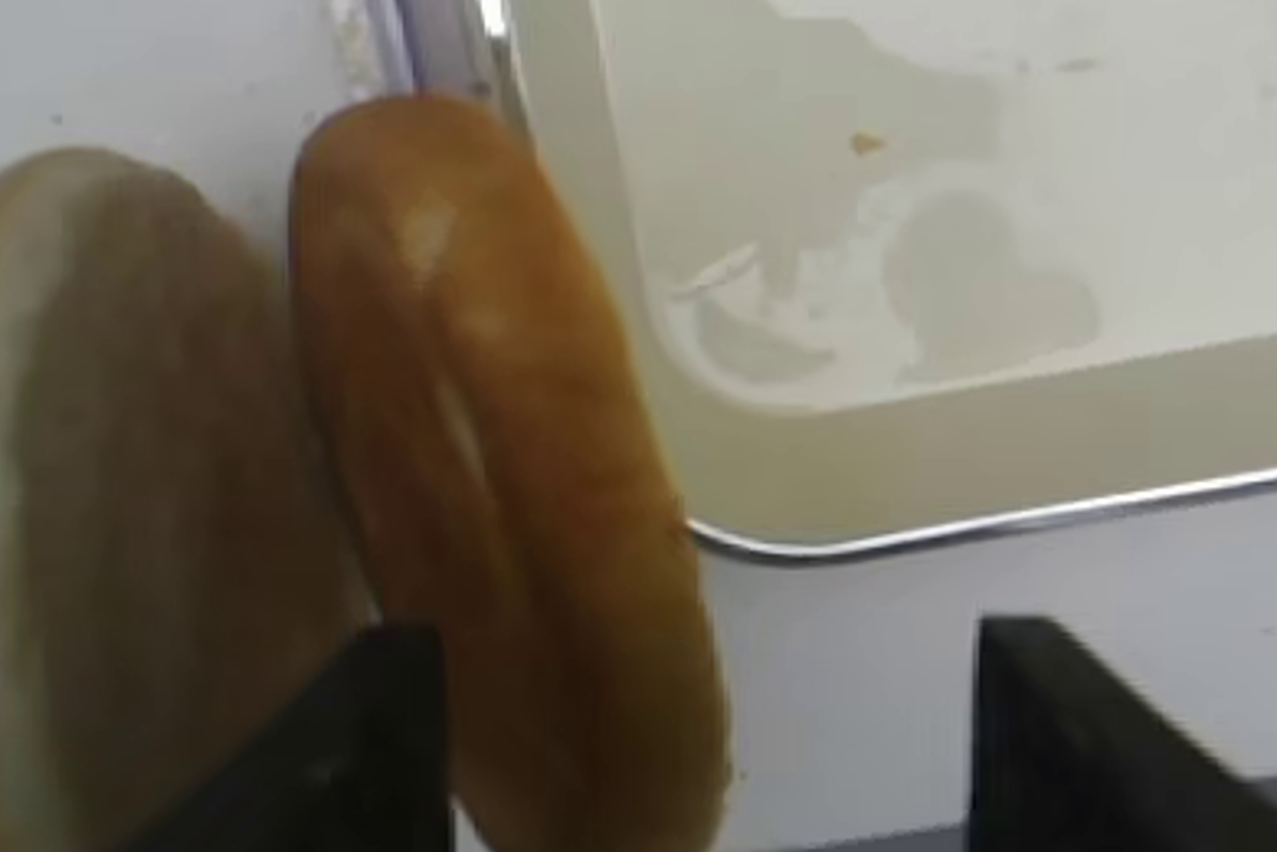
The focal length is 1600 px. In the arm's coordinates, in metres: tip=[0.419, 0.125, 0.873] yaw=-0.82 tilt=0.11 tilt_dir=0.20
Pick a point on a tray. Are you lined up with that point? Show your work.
Tray: pixel (1091, 460)
Where the gripper would land: (701, 645)
Offset right in the image ≈ 0.053 m
Offset up in the image ≈ -0.007 m (measured parallel to the ground, though from here the point appears above the landing spot)
Image right, in the arm's axes = (cos(yaw), sin(yaw)) = (cos(-0.82), sin(-0.82)) = (0.682, -0.731)
Image up, in the arm's axes = (-sin(yaw), cos(yaw)) = (0.731, 0.682)
Move = offset right · image right + offset up · image up = 0.053 · (0.682, -0.731) + (-0.007) · (0.731, 0.682) = (0.031, -0.044) m
Goal = tip + move = (0.419, 0.125) + (0.031, -0.044) = (0.450, 0.081) m
Distance to move = √(0.031² + (-0.044)²) = 0.054 m
Lined up (within 0.02 m)? 0.054 ≥ 0.02, so no
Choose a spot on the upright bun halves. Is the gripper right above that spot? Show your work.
Upright bun halves: pixel (509, 493)
Where the gripper would land: (701, 645)
Offset right in the image ≈ -0.016 m
Offset up in the image ≈ 0.012 m
Image right, in the arm's axes = (cos(yaw), sin(yaw)) = (cos(-0.82), sin(-0.82)) = (0.682, -0.731)
Image up, in the arm's axes = (-sin(yaw), cos(yaw)) = (0.731, 0.682)
Move = offset right · image right + offset up · image up = -0.016 · (0.682, -0.731) + 0.012 · (0.731, 0.682) = (-0.002, 0.020) m
Goal = tip + move = (0.419, 0.125) + (-0.002, 0.020) = (0.417, 0.145) m
Distance to move = √((-0.002)² + 0.020²) = 0.02010 m
Lined up (within 0.02 m)? 0.02010 ≥ 0.02, so no
